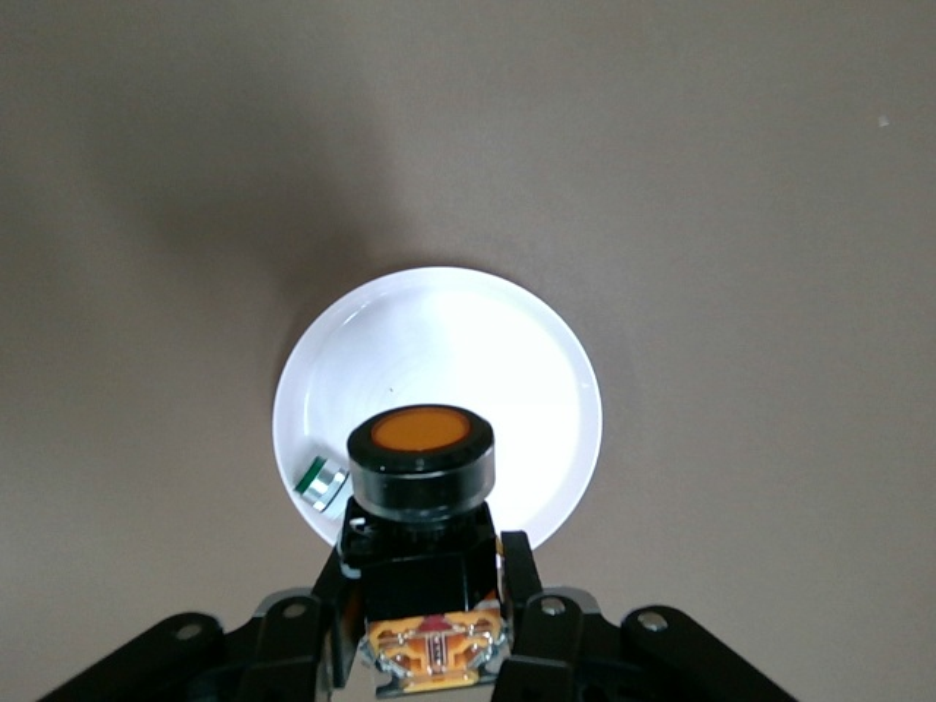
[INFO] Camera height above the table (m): 0.32
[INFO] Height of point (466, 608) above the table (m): 0.20
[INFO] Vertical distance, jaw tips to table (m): 0.17
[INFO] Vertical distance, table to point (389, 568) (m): 0.20
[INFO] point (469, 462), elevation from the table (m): 0.20
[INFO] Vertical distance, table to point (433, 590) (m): 0.20
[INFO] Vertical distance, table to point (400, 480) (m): 0.21
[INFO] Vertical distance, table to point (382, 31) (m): 0.00
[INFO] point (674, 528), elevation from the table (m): 0.00
